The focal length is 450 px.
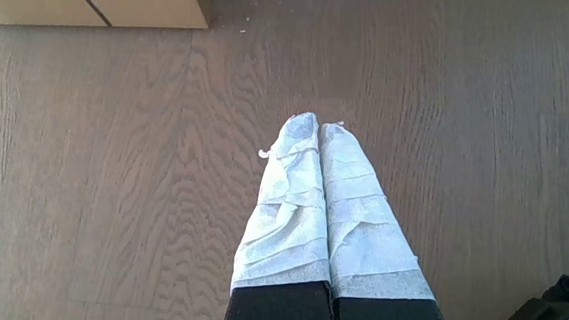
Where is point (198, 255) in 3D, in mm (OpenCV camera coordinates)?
(-121, 134, 636)

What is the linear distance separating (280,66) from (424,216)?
11.95 inches

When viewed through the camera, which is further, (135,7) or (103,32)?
(103,32)

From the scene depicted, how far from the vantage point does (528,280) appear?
63.0cm

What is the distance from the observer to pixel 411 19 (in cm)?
70.6

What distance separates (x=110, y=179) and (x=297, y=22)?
0.368m

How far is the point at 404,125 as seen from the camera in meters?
0.673

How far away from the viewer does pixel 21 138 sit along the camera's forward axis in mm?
670

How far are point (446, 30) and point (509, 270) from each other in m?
0.362

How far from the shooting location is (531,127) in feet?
2.202

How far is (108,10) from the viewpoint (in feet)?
2.107

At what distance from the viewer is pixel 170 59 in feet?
2.278

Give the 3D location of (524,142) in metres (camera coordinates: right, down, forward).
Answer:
(0.346, -0.026, 0.667)

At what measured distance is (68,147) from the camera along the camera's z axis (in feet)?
2.188

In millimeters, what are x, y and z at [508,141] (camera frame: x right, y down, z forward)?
(323, -27, 668)

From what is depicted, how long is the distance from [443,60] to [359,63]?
12.6cm

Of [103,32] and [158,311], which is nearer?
[158,311]

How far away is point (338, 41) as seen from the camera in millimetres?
700

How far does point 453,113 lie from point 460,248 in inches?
7.69

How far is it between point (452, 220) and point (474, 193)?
2.03 inches
